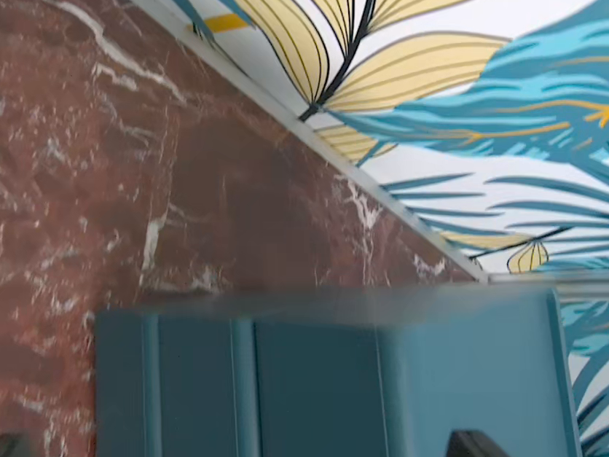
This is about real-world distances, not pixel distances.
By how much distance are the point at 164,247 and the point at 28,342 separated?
113 mm

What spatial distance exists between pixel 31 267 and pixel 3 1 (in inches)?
6.35

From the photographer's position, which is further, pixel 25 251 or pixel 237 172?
pixel 237 172

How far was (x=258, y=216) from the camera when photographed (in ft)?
1.465

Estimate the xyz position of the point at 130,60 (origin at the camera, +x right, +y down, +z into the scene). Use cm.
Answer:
(-13.5, -12.2, 35.1)

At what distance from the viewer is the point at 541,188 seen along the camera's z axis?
62.0cm

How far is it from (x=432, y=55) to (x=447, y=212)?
30.9cm

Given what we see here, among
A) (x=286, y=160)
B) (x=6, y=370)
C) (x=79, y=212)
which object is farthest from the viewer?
(x=286, y=160)

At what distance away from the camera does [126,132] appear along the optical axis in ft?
1.131

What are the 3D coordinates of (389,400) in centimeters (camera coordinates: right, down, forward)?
(2.8, 5.6, 18.7)

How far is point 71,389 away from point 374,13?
340 millimetres

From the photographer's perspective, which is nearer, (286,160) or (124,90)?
(124,90)

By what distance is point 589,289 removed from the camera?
0.828 m

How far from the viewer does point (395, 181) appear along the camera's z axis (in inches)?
25.25

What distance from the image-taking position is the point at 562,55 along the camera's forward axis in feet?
1.374

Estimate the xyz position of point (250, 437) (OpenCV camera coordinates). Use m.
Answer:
(-0.026, 0.086, 0.227)

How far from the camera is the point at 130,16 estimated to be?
35.4cm

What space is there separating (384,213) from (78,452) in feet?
1.385

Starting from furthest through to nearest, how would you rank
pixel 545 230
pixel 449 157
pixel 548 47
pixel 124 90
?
pixel 545 230 > pixel 449 157 > pixel 548 47 > pixel 124 90

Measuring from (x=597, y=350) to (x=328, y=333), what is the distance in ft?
2.450

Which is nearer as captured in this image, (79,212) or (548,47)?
(79,212)

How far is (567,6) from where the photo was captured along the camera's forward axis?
0.373 meters

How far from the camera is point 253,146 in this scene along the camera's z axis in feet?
1.476
